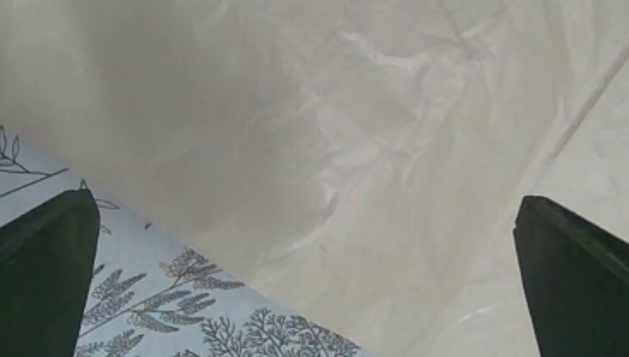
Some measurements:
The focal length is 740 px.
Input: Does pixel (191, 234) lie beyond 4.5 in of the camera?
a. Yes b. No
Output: a. Yes
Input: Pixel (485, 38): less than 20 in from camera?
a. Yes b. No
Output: a. Yes
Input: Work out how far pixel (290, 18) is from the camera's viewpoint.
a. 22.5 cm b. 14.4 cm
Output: a. 22.5 cm
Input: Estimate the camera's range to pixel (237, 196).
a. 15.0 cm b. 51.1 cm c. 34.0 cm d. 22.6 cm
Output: d. 22.6 cm
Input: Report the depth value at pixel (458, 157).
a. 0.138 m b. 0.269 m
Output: b. 0.269 m
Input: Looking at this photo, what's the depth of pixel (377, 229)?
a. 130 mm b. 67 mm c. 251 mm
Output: c. 251 mm
